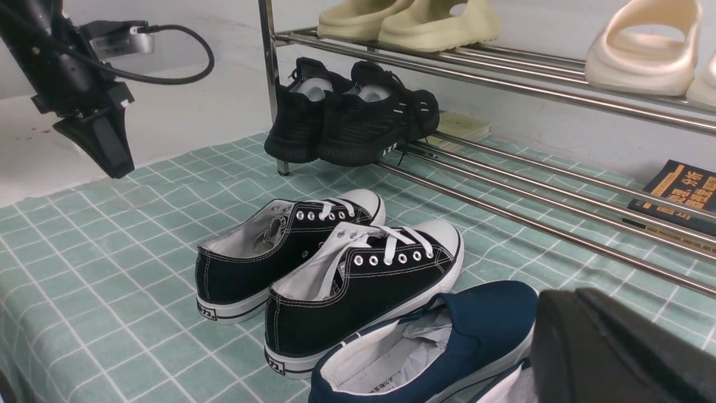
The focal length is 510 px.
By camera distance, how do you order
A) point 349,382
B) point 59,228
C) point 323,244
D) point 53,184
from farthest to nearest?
point 53,184 > point 59,228 > point 323,244 > point 349,382

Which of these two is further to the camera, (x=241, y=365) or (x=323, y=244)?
(x=323, y=244)

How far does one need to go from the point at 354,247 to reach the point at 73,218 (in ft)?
1.493

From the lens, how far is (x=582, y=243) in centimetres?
65.6

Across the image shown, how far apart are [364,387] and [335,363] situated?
4.3cm

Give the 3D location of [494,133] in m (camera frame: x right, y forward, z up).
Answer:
(0.254, 1.023, 0.156)

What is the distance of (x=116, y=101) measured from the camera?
48.2cm

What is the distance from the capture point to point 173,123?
1.056 meters

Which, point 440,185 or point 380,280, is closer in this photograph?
point 380,280

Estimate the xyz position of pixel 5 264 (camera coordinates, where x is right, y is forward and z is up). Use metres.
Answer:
(-0.442, 0.619, -0.065)

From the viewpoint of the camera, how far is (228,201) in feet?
2.484

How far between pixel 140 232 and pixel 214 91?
685 mm

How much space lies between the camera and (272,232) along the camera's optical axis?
56.2 centimetres

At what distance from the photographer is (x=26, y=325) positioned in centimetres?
52.6

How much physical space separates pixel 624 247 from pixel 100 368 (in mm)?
610

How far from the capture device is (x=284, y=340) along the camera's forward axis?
0.450m

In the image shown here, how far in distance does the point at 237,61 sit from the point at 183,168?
703 millimetres

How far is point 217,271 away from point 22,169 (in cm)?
58.4

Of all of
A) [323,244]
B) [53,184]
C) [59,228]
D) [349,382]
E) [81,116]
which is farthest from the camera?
[53,184]

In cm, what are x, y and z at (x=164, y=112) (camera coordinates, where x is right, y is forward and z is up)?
(-45.1, 112.5, 21.6)

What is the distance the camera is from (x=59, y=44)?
1.475ft

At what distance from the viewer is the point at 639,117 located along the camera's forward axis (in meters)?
0.473
